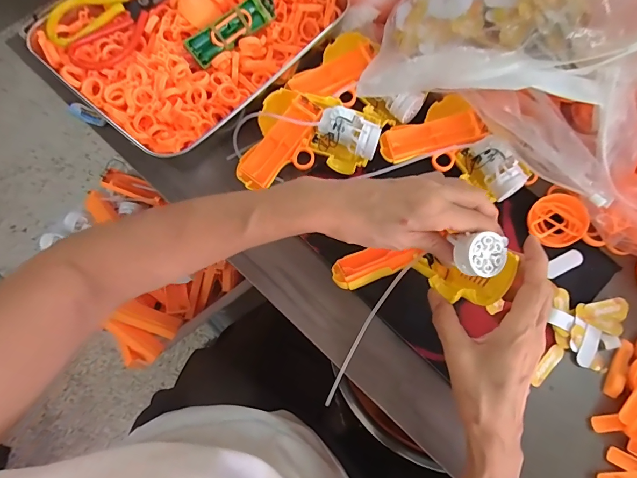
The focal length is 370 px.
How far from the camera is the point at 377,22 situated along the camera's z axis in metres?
0.481

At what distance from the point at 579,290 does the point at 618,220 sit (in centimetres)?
8.1

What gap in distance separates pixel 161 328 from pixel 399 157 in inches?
16.42

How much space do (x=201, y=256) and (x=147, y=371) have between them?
3.057 ft

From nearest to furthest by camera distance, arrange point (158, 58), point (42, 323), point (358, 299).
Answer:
point (42, 323)
point (358, 299)
point (158, 58)

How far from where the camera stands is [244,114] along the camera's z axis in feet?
1.421

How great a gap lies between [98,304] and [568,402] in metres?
0.433

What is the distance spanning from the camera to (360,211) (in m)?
0.278

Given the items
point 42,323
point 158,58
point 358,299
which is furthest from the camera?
point 158,58

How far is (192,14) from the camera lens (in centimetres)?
45.6

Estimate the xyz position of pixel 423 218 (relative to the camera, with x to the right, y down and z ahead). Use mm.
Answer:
(77, -14, 269)

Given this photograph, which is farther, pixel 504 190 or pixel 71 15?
pixel 71 15

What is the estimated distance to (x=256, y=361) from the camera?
1.933ft

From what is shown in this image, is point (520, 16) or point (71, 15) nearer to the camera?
point (520, 16)

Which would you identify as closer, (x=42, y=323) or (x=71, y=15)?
(x=42, y=323)

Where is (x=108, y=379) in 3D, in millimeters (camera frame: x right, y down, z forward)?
(-586, 397, 1050)

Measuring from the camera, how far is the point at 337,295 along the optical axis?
390 mm

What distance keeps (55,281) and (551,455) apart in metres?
0.445

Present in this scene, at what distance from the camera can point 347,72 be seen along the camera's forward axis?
0.459 m

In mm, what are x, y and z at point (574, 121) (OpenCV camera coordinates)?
(309, -140, 445)

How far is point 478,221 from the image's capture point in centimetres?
28.6

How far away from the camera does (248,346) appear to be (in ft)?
1.978

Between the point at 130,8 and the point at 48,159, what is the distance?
1.106 metres
